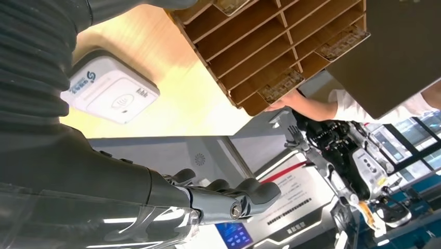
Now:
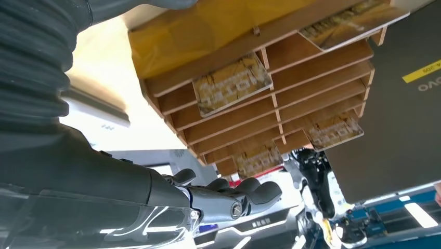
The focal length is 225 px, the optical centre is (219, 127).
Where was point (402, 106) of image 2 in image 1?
[402, 17]
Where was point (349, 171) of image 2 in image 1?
[368, 91]
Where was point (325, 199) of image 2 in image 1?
[356, 180]
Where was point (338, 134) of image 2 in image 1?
[347, 43]
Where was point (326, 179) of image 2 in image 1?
[352, 160]
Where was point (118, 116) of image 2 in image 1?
[149, 84]
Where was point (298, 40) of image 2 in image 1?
out of view
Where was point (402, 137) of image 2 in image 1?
[409, 43]
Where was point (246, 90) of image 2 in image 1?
out of view
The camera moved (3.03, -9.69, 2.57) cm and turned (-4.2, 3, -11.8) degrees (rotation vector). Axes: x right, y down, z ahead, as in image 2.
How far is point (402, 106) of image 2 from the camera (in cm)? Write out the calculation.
In image 1: (402, 17)
Lens distortion: small
With the camera's turn undone = (402, 17) rotated by (4.2, -3, 11.8) degrees = (408, 40)
Shift in y = 40 − 106 = -66 px
Pixels from centre = 40 − 127 = -87 px
Depth = (focal length × move down − pixels from centre × move ahead) ÷ shift = (225 × (-9.69) − (-87) × 2.57) ÷ (-66) = (-2180.25 − (-223.59)) ÷ (-66) = -1956.66 ÷ (-66) = 29.6 cm
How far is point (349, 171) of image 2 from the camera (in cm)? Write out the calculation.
In image 1: (368, 91)
Lens distortion: small
With the camera's turn undone = (368, 91) rotated by (4.2, -3, 11.8) degrees = (359, 105)
Shift in y = 105 − 171 = -66 px
Pixels from centre = 105 − 127 = -22 px
Depth = (focal length × move down − pixels from centre × move ahead) ÷ shift = (225 × (-9.69) − (-22) × 2.57) ÷ (-66) = (-2180.25 − (-56.54)) ÷ (-66) = -2123.71 ÷ (-66) = 32.2 cm
